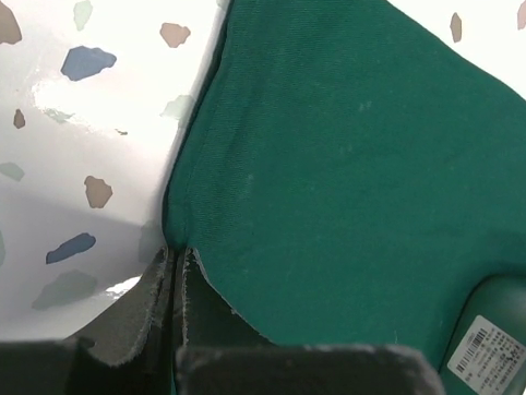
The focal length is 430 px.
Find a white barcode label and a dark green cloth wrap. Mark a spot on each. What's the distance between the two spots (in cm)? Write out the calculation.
White barcode label: pixel (488, 348), depth ≈ 24.2 cm
Dark green cloth wrap: pixel (337, 157), depth ≈ 17.5 cm
Difference in the image plane ≈ 15.2 cm
Depth difference = 24.2 - 17.5 = 6.7 cm
Distance = √(difference in the image plane² + depth difference²) = √(15.2² + 6.7²) = 16.6 cm
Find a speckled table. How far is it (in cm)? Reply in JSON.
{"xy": [10, 80], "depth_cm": 11.6}
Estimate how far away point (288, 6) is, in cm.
14.7
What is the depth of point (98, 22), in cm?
12.3
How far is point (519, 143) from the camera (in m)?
0.235
